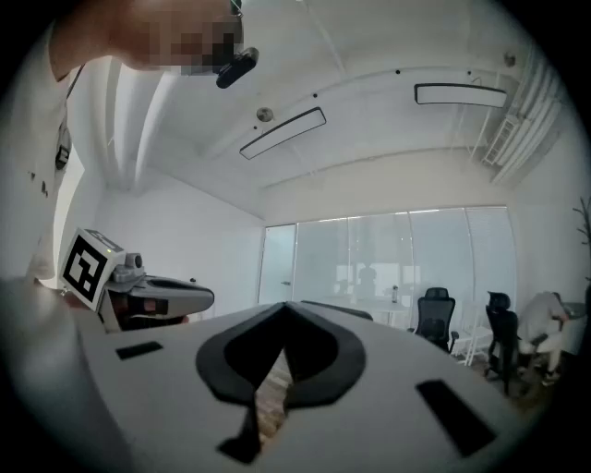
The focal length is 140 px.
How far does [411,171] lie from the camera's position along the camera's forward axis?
2158mm

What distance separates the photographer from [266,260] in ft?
11.456

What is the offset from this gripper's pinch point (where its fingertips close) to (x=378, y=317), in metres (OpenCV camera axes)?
(1.230, 1.151, 1.577)

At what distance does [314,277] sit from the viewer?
2.698 meters

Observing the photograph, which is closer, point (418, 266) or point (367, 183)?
point (418, 266)

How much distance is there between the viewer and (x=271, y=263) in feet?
11.097

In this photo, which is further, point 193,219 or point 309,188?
point 309,188

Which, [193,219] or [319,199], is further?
[319,199]

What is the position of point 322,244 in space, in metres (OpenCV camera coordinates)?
(0.581, 0.195, 2.804)

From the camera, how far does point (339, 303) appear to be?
231.1 centimetres

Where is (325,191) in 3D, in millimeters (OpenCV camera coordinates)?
(715, -987, 3075)

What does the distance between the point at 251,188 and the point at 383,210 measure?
3160 mm

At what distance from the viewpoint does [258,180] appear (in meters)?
3.494

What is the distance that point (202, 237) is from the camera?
240.1cm

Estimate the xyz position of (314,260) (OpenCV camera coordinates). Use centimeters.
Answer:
(41.2, 51.7, 280.5)

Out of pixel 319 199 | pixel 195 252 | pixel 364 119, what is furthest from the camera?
pixel 319 199

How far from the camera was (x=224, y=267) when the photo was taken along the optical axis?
2.721m

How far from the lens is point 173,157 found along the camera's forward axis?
6.281 ft

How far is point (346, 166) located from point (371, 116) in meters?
1.349

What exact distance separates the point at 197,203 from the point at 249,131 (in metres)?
1.640

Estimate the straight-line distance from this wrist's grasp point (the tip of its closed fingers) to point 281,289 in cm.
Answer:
318.6

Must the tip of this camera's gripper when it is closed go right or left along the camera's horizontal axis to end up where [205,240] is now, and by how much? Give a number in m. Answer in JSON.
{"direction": "left", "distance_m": 1.711}

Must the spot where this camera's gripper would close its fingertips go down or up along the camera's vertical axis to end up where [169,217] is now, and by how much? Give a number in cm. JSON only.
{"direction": "up", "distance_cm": 34.8}

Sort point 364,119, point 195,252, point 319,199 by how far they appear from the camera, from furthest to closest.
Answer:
1. point 319,199
2. point 195,252
3. point 364,119

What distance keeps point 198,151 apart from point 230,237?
6.475 feet

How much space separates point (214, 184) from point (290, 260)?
237.4 centimetres

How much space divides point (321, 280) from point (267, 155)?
2.747 m
